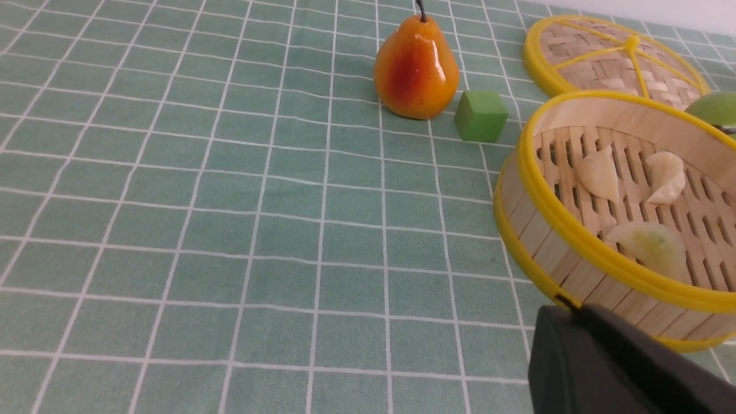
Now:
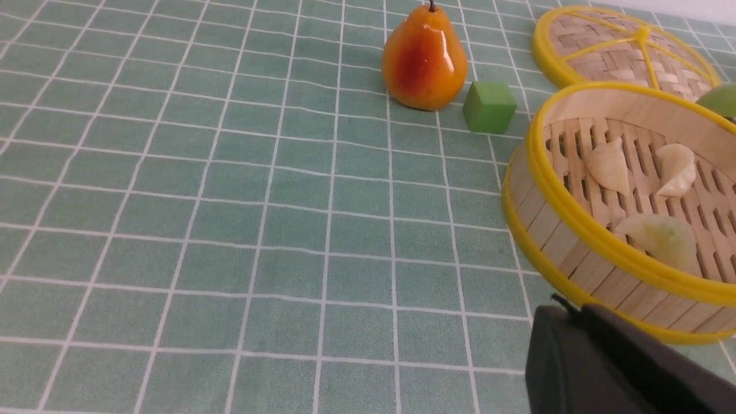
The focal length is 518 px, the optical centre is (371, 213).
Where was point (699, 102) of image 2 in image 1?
[688, 110]
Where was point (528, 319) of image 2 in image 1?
[520, 327]
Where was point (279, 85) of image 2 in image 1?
[272, 95]
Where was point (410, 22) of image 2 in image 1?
[401, 32]
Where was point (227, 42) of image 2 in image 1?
[220, 52]
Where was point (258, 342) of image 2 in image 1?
[250, 353]
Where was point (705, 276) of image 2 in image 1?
[695, 283]
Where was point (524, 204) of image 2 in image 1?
[515, 213]
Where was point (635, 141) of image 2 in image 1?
[625, 149]
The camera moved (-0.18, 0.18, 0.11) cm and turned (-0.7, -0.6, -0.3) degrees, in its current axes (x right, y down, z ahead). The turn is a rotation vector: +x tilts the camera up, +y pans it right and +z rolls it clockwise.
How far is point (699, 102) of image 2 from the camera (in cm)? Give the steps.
Match in image 1: (688, 110)
Lens distortion: small
With the camera's turn undone = (688, 110) rotated by (0.7, 0.6, 0.3) degrees = (697, 104)
Parallax in x = 697 - 699 = -2 px, too small to triangulate
Depth by eye ≈ 50.6 cm
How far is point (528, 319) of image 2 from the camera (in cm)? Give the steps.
Match in image 1: (520, 327)
Lens distortion: small
With the camera's turn undone = (520, 327) rotated by (0.7, 0.6, 0.3) degrees = (525, 322)
Parallax in x = 525 - 528 = -3 px, too small to triangulate
Depth by eye ≈ 35.8 cm
